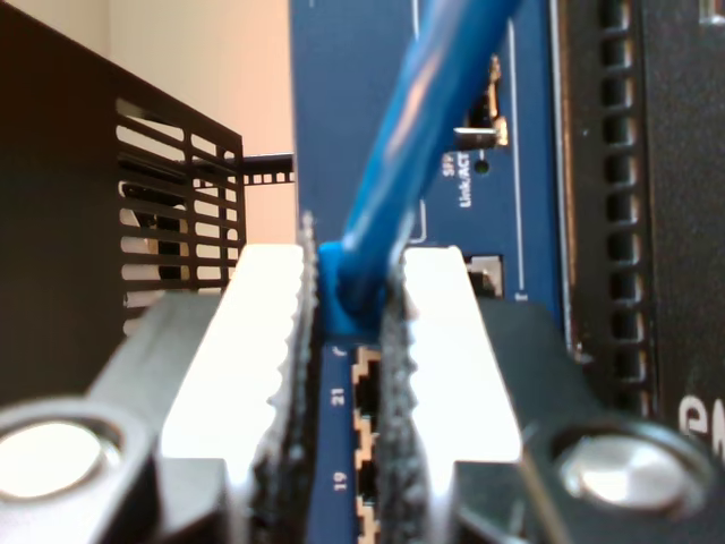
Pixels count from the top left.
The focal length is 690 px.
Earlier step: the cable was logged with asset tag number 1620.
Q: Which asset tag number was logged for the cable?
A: 1620
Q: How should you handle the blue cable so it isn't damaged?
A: Grip gently, avoid sharp bends
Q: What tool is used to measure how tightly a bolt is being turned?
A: A torque wrench
Q: How far back from the lens is the blue network switch near (340, 126)? No need to be exact.
A: That's 5 inches.
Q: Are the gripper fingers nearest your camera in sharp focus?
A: No, the closest parts of the gripper look blurry.
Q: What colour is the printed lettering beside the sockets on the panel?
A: White
Q: At what distance from the camera does the spot at (562, 75) appear? No need to be exact.
A: Approximately 4 inches.
Q: How far is the spot at (599, 370) from where the picture was taken? No need to be exact.
A: Close to 4 inches.
